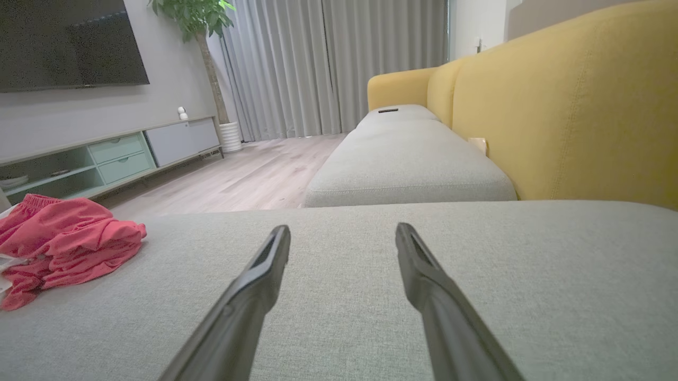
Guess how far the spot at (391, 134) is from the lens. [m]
1.097 metres.

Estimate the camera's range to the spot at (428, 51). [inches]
128.4 inches.

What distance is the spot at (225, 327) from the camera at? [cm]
6.4 centimetres.

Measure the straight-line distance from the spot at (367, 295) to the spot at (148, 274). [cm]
30.4 centimetres.

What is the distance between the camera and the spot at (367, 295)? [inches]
10.3 inches.

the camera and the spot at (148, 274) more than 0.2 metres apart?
Yes.

